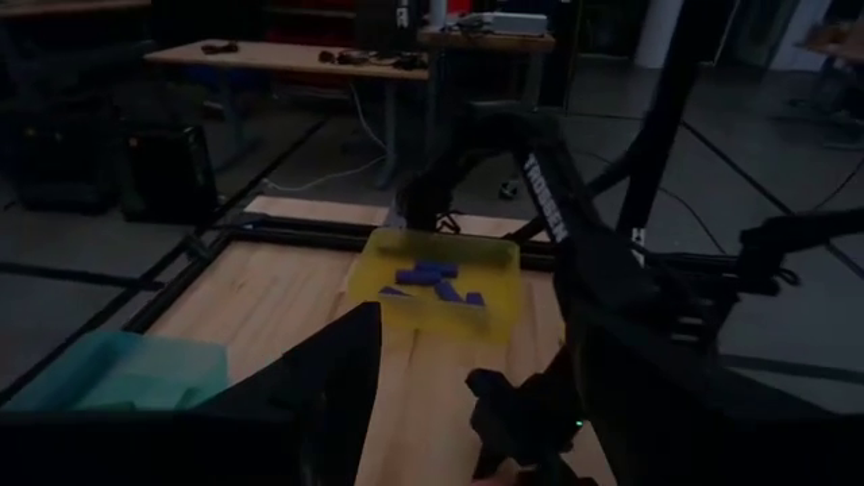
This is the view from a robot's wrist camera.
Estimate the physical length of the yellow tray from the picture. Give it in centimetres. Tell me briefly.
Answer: Lengthwise, the yellow tray comes in at around 27.5 centimeters.
